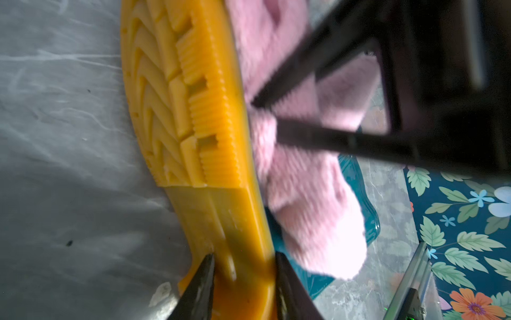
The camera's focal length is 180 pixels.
Image up/down needed from the tool axis for the yellow boot sole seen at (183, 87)	up
gripper lateral delta to the yellow boot sole	left by 0.9 inches
